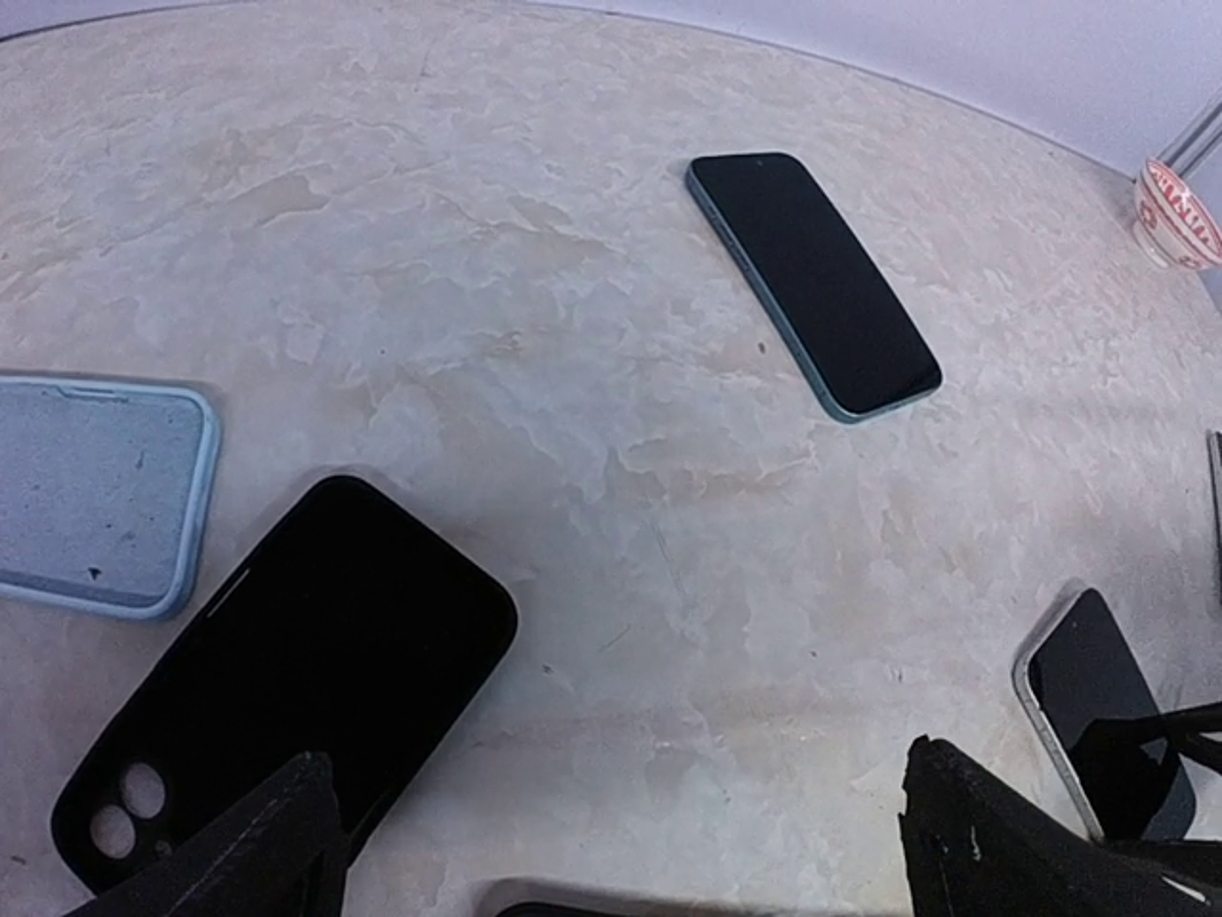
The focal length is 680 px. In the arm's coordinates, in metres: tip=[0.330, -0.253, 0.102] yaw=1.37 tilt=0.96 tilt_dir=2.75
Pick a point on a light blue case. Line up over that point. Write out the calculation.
Light blue case: pixel (107, 463)
Spot straight below the gripper: (534, 788)
Gap right in the image: about -0.148 m
Gap up in the image: about 0.086 m
Image right, in the arm's axes = (cos(yaw), sin(yaw)) = (cos(1.37), sin(1.37)) = (0.199, 0.980)
Image up, in the arm's axes = (-sin(yaw), cos(yaw)) = (-0.980, 0.199)
Move = gap right * image right + gap up * image up = -0.148 * (0.199, 0.980) + 0.086 * (-0.980, 0.199) = (-0.114, -0.128) m
New position = tip + move = (0.330, -0.253) + (-0.114, -0.128) = (0.216, -0.381) m
Distance to move = sqrt((-0.114)^2 + (-0.128)^2) = 0.171 m
Lined up before the move (within 0.02 m)? 0.171 >= 0.02, so no
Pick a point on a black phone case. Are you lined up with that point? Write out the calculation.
Black phone case: pixel (210, 755)
Spot straight below the gripper: (534, 788)
Gap right in the image: about -0.093 m
Gap up in the image: about 0.000 m
Image right, in the arm's axes = (cos(yaw), sin(yaw)) = (cos(1.37), sin(1.37)) = (0.199, 0.980)
Image up, in the arm's axes = (-sin(yaw), cos(yaw)) = (-0.980, 0.199)
Move = gap right * image right + gap up * image up = -0.093 * (0.199, 0.980) + 0.000 * (-0.980, 0.199) = (-0.019, -0.091) m
New position = tip + move = (0.330, -0.253) + (-0.019, -0.091) = (0.311, -0.344) m
Distance to move = sqrt((-0.019)^2 + (-0.091)^2) = 0.093 m
Lined up (within 0.02 m)? 0.093 >= 0.02, so no
